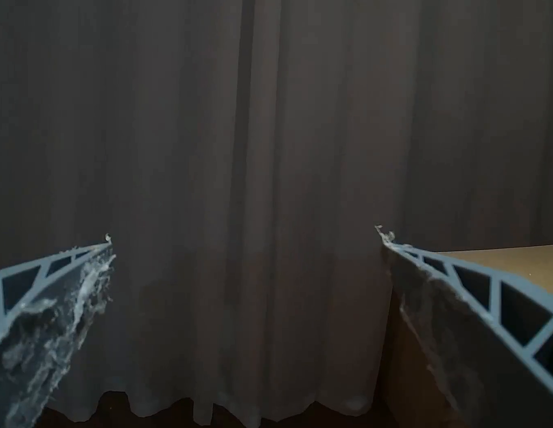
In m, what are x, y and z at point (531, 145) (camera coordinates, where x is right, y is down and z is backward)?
(0.785, -0.192, -1.161)

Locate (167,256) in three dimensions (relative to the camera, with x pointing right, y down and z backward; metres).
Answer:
(-0.286, 0.119, -1.063)

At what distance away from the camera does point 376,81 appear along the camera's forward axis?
3.325 feet

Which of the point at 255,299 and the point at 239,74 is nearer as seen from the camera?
the point at 239,74

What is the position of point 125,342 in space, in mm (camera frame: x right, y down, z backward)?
(-423, 374, -1136)

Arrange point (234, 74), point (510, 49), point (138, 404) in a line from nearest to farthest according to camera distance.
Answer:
point (234, 74) < point (510, 49) < point (138, 404)

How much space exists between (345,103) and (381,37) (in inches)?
7.83

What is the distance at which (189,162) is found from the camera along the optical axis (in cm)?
99.1

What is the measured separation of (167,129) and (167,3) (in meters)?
0.308

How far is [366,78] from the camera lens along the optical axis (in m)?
1.012

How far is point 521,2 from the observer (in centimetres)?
103.2

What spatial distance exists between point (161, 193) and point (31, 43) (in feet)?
1.595

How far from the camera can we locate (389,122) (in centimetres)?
104.3

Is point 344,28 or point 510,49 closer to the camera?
point 344,28

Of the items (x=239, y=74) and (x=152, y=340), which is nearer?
(x=239, y=74)

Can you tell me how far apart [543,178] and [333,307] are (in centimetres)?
77.7

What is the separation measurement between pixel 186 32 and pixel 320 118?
1.329 feet

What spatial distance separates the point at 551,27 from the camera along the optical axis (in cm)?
105.4

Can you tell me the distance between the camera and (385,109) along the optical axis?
1.035 metres

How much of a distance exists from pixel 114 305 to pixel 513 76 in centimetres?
131.8

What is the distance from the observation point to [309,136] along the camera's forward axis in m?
1.013

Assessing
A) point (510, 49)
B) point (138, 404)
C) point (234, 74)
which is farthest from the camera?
point (138, 404)

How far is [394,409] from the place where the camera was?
126.5 cm
